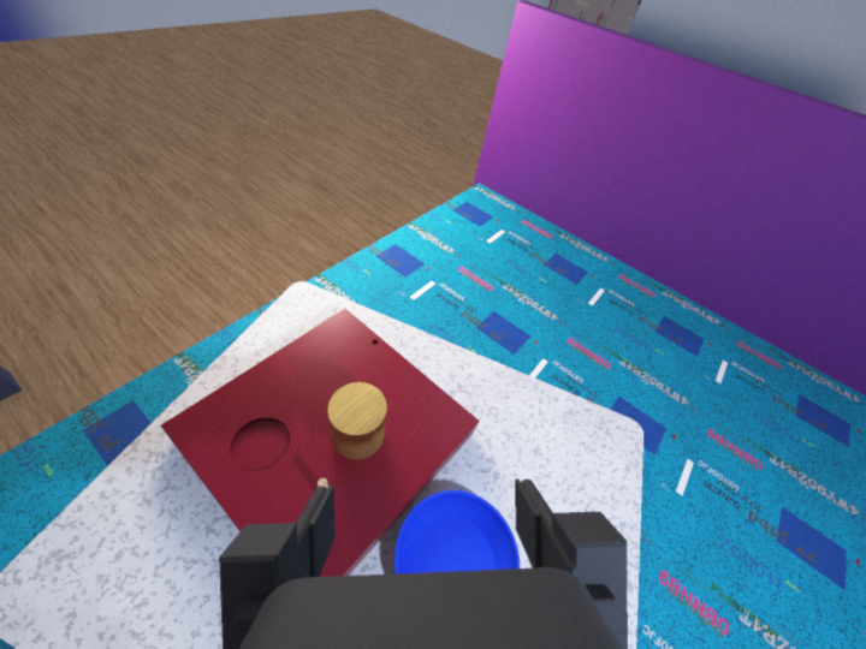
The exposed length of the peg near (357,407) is 5.1 centimeters.
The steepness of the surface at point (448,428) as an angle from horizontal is 0°.
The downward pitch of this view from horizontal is 50°.
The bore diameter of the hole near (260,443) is 4.8 centimeters.
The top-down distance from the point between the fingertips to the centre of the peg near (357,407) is 10.6 centimeters.
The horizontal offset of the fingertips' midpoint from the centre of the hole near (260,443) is 14.9 centimeters.
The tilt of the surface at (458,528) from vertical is 90°.
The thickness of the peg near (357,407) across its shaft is 4.6 centimeters.
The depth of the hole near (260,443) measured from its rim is 0.5 centimeters.
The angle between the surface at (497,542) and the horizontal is 47°.
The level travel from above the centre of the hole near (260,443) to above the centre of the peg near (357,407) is 8.2 centimeters.
